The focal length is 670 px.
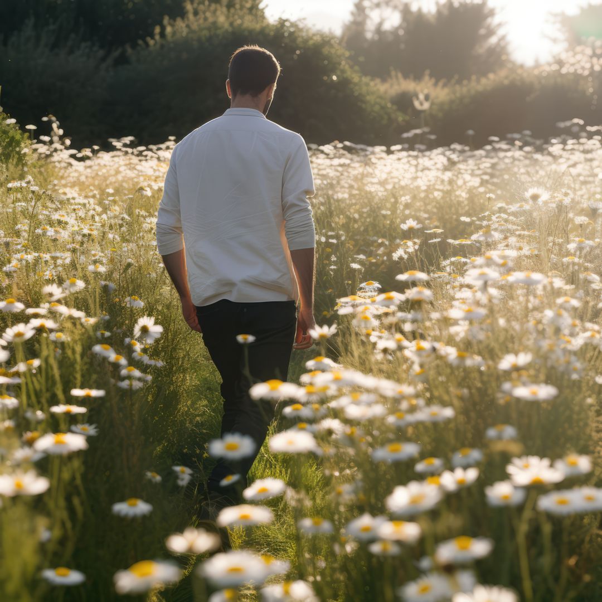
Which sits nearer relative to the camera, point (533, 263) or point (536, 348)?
point (536, 348)

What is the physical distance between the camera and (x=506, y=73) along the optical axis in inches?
909

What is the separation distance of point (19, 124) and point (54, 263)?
17.1m

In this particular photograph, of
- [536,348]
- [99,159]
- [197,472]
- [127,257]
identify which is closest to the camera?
[536,348]

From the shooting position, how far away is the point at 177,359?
412cm

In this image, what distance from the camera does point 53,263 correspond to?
4.12 meters

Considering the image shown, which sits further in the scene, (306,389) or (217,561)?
(306,389)

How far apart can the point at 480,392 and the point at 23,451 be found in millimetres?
1486

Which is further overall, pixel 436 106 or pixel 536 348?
pixel 436 106

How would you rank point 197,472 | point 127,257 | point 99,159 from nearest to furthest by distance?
point 197,472 < point 127,257 < point 99,159

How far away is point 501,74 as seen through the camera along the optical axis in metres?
23.0

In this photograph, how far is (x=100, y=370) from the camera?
9.20ft

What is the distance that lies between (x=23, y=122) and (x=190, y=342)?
17551mm

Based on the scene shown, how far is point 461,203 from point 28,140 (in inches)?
228

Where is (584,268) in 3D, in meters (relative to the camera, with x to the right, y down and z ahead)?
(1.78, -0.20, 4.21)

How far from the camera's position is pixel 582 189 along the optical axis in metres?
7.35

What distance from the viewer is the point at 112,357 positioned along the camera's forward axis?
2684 mm

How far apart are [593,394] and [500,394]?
0.80 metres

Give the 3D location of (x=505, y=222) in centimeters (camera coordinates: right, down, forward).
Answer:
(153, -58, 500)

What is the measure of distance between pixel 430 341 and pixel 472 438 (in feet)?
1.72

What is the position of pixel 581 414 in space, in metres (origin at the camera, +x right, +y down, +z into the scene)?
(0.97, 0.40, 2.32)

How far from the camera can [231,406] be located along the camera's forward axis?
9.91 feet

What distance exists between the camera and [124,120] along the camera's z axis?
65.9ft
